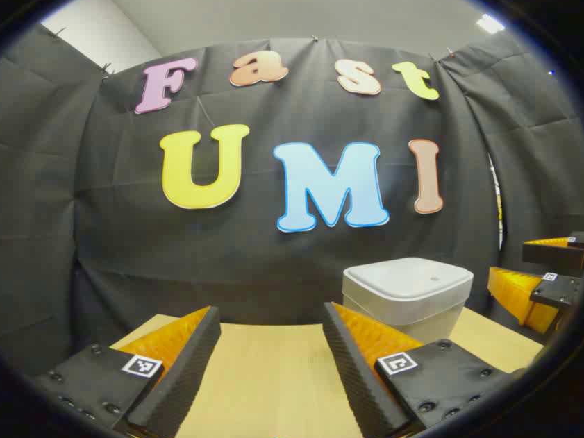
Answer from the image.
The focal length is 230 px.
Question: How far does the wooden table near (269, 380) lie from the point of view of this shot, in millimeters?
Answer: 396mm

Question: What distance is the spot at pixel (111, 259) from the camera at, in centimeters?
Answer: 71.1cm

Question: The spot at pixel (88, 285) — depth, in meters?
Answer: 0.683m

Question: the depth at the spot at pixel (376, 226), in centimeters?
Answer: 79.7cm

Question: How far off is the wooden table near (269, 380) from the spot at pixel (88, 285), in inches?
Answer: 38.1in

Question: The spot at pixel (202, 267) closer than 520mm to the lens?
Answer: nope

